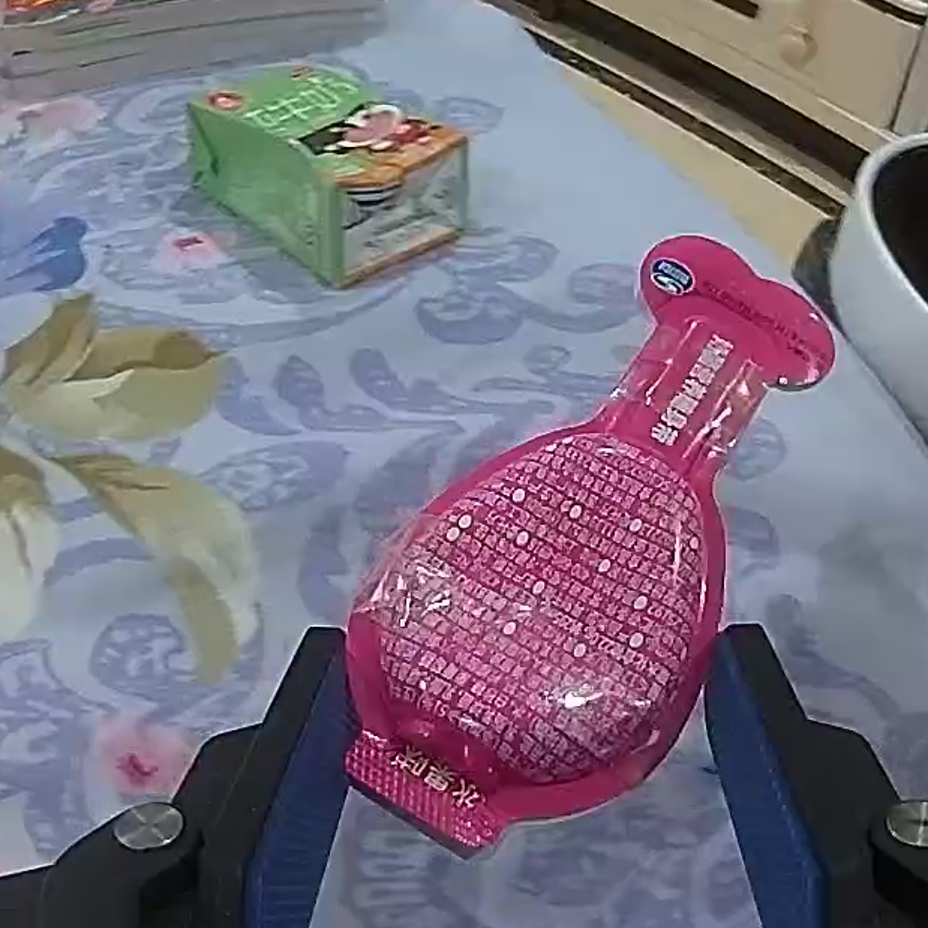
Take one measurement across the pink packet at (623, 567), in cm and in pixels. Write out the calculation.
True span ≈ 4.0 cm
Edges: (471, 473), (717, 626)
Span in the image = √((717 − 471)² + (626 − 473)²) = 290 px
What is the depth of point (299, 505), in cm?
20.2
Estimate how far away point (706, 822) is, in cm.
16.4
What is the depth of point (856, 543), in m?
0.21
